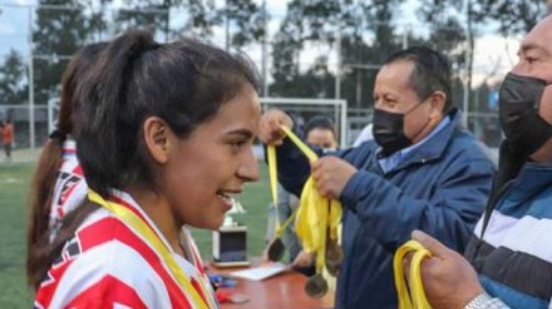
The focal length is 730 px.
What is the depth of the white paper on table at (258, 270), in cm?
465.6
